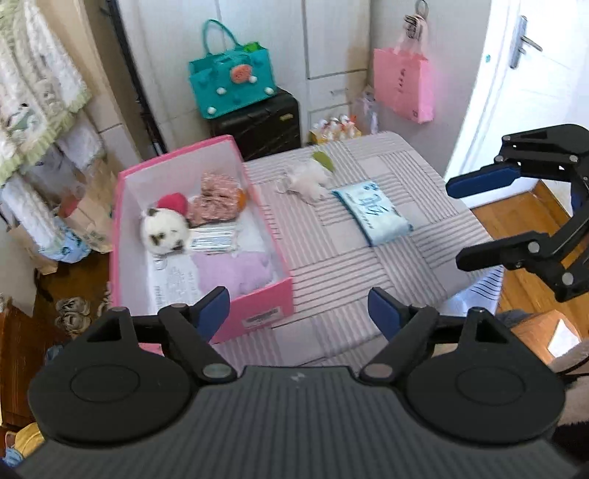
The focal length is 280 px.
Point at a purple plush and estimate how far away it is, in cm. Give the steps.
Location: (244, 273)
Edge pixels: (198, 276), (272, 274)
Span in the image = sqrt((272 - 198)^2 + (276 - 274)^2) = 74 px
Real span ≈ 10.2 cm
Depth = focal length * real span / span in the image = 280 * 10.2 / 74 = 38.6 cm
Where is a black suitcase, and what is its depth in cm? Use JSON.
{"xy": [264, 128], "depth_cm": 99.4}
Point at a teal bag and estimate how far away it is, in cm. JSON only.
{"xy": [230, 80], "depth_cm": 83.8}
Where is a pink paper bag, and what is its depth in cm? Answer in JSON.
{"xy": [404, 79], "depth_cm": 92.3}
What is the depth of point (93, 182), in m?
0.878
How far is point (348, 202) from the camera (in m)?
0.452
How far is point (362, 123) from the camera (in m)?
1.345
